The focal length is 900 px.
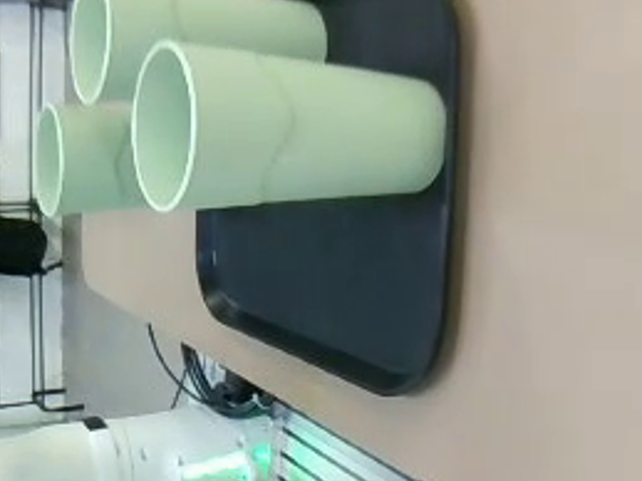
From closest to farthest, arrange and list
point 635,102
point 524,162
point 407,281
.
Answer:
point 635,102, point 524,162, point 407,281

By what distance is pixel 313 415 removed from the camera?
637mm

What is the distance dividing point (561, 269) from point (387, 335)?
152 mm

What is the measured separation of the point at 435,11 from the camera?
0.51m

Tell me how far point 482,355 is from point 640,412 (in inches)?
4.47

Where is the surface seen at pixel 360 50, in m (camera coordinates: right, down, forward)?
(0.027, -0.123, 0.573)

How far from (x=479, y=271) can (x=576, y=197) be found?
0.270ft

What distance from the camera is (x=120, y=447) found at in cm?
96.2

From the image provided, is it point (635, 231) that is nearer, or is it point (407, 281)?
point (635, 231)

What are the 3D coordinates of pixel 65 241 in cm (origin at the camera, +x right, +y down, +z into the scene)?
(-123.1, -0.9, 421.6)

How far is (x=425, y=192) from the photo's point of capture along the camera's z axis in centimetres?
52.0

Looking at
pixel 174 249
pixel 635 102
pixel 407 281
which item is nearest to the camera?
pixel 635 102

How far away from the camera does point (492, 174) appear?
47.4 centimetres

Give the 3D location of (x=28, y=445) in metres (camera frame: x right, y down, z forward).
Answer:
(-0.320, 0.222, 0.924)

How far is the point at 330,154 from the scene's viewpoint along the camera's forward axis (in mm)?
460

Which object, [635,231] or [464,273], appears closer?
[635,231]

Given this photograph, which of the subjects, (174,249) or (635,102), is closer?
(635,102)

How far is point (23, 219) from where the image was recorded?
3996 millimetres

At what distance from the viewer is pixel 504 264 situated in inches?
18.33

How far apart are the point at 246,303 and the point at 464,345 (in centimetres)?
26.7

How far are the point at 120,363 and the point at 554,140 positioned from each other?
3315 mm

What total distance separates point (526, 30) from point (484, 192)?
0.296 ft

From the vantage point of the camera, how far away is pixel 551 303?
436 mm
